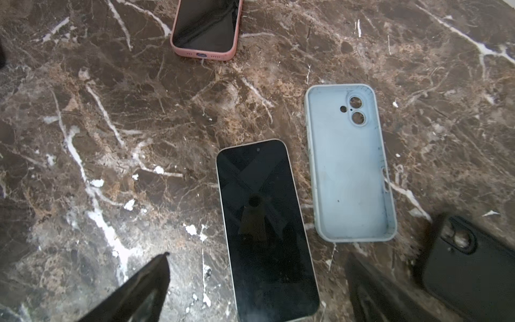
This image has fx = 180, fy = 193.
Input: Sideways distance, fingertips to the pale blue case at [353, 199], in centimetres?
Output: It comes to 9.6 centimetres right.
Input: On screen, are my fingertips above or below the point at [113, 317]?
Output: The fingertips appear above the point at [113, 317] in the photo.
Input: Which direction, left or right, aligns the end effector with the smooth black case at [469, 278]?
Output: Right.
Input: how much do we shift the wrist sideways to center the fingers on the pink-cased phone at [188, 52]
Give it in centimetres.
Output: Best guess: 7.5 centimetres left.
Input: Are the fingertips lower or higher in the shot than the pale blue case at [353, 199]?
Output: The fingertips are lower in the shot.
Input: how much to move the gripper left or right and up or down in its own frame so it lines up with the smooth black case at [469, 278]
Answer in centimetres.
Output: Move the gripper 19.2 centimetres right and 7.5 centimetres down.
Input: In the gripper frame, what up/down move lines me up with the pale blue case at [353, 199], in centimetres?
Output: In gripper coordinates, the vertical correction needed to align with the pale blue case at [353, 199] is 2.5 centimetres down.
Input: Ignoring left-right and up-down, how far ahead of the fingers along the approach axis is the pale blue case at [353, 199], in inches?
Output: 3.1 inches forward.
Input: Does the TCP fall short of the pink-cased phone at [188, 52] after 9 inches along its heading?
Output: No
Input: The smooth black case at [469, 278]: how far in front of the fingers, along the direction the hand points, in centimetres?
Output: 3.5 centimetres ahead.
